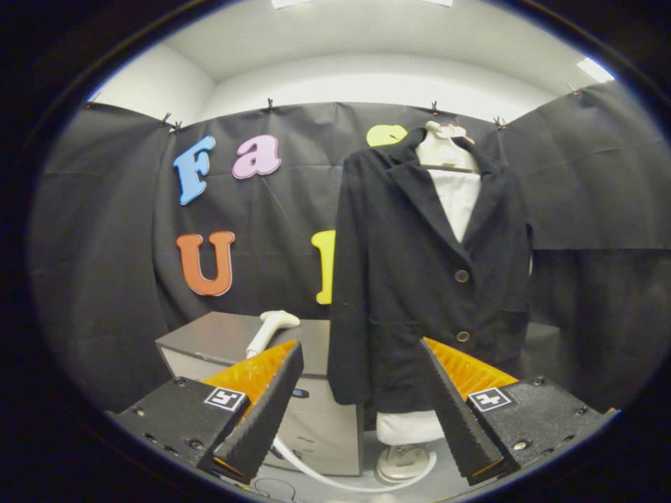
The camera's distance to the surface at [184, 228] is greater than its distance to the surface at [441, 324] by 18.7 inches.
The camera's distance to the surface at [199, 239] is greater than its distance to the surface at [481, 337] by 19.4 inches.
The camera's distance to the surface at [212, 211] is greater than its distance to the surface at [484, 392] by 29.5 inches.
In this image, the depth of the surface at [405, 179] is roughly 14.1 inches.
